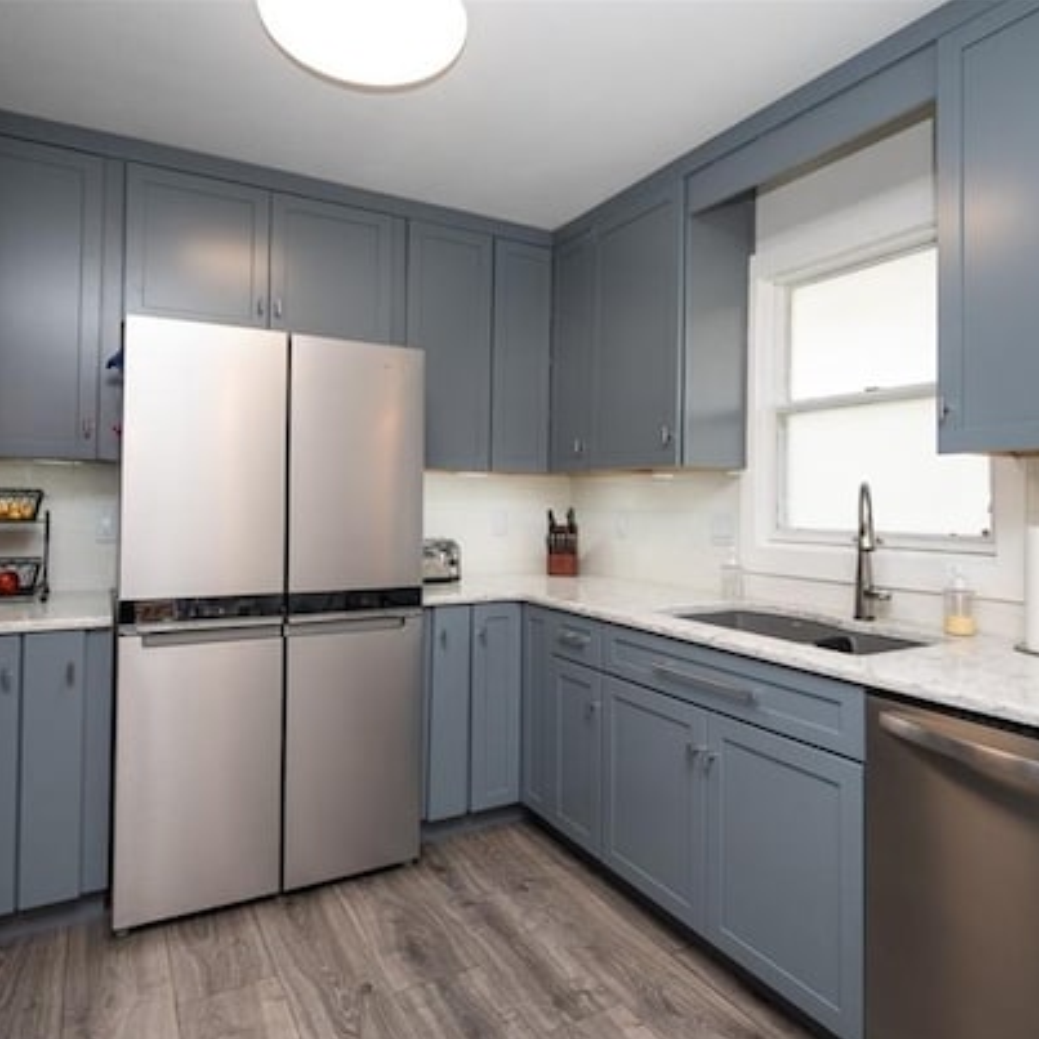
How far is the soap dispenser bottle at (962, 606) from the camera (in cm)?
189.7
